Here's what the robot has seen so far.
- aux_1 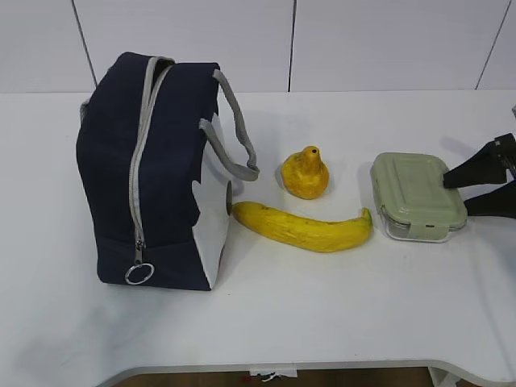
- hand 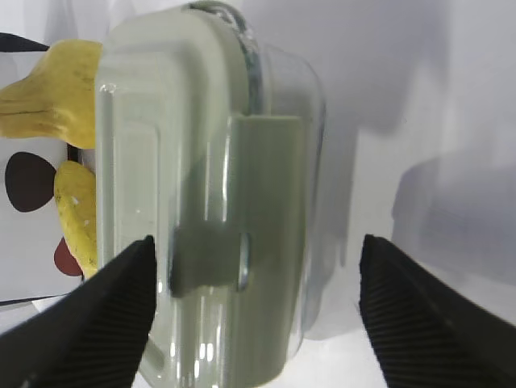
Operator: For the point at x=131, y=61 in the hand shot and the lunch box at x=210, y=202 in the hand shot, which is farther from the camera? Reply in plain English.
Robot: The point at x=131, y=61 in the hand shot is the farther one.
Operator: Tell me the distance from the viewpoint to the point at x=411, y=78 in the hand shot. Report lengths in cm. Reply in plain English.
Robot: Around 12.5 cm.
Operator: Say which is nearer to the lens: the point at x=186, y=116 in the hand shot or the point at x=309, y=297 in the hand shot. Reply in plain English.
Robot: The point at x=186, y=116 in the hand shot, by the look of it.
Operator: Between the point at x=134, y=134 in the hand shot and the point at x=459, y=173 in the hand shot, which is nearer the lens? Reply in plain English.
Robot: The point at x=459, y=173 in the hand shot sits closer.
